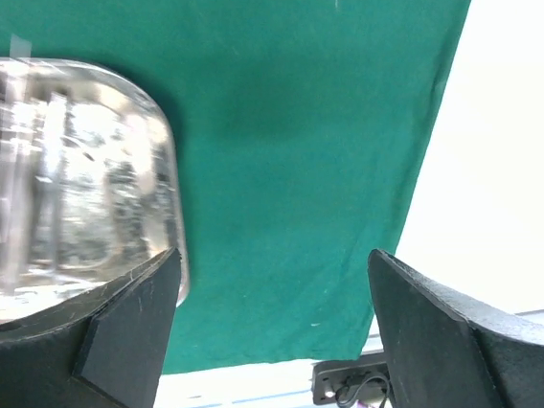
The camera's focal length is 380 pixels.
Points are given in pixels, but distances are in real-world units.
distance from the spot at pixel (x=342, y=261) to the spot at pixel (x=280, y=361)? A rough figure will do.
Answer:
127 mm
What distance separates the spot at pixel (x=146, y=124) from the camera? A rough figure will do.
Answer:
174 mm
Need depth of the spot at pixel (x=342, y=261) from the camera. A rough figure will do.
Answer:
255 mm
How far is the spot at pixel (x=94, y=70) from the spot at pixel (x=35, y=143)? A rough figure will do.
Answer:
47 mm
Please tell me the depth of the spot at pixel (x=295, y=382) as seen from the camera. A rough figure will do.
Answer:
361 mm
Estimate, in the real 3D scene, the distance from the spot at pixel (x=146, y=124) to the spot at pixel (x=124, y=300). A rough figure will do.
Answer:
103 mm
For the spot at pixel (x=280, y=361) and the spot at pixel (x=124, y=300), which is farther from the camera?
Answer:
The spot at pixel (x=280, y=361)
